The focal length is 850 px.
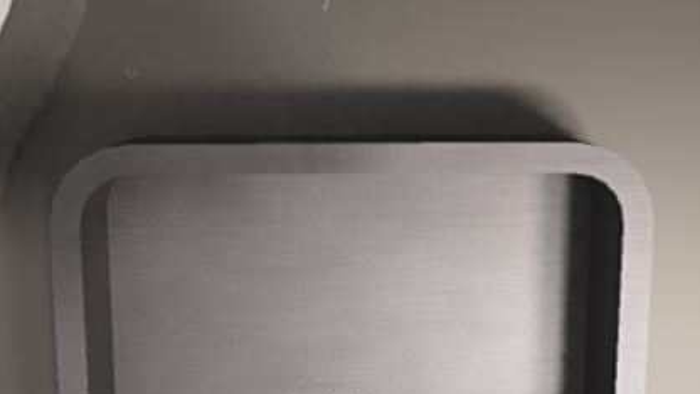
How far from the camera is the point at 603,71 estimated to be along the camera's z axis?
0.761 feet

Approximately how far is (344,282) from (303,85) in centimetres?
5.5

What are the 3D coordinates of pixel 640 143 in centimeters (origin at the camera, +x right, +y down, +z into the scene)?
(8.0, -1.5, 23.5)

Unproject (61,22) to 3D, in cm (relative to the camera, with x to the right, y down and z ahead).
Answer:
(-7.2, -4.3, 21.0)

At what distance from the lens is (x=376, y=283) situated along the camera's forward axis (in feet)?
0.774

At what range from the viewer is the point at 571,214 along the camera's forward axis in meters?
0.235

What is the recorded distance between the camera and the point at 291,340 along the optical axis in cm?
23.8

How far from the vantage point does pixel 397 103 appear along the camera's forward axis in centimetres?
23.2

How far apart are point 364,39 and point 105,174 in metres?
0.077

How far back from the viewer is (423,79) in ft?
0.758

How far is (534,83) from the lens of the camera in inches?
9.13

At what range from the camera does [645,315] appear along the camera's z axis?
0.212m
